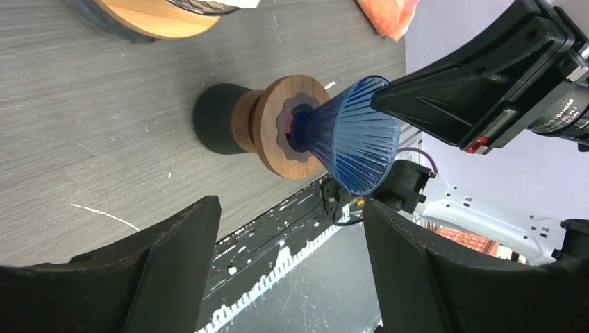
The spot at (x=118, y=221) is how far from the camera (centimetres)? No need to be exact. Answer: ~32 centimetres
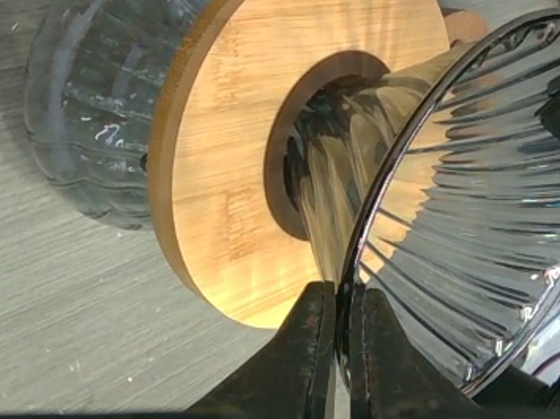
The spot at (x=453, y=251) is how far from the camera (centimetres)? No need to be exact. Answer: ~20 centimetres
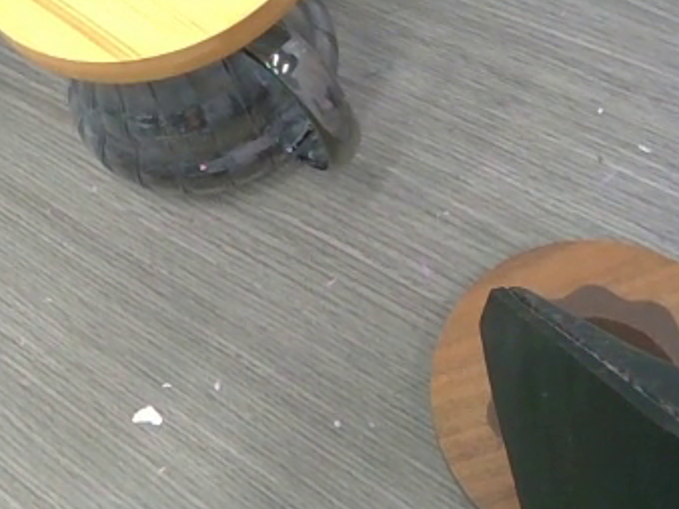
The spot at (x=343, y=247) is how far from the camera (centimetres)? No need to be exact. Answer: ~33 centimetres
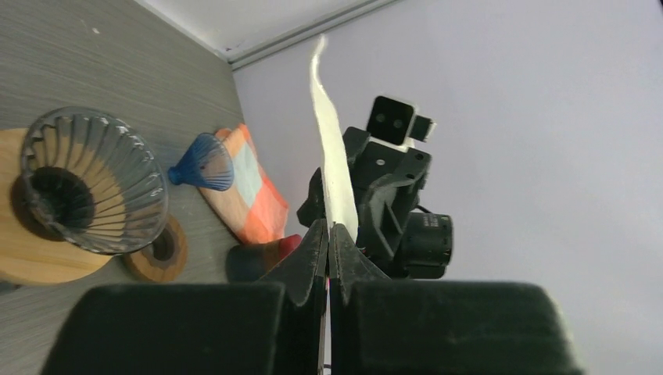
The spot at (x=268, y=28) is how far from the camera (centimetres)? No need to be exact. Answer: ~82 centimetres
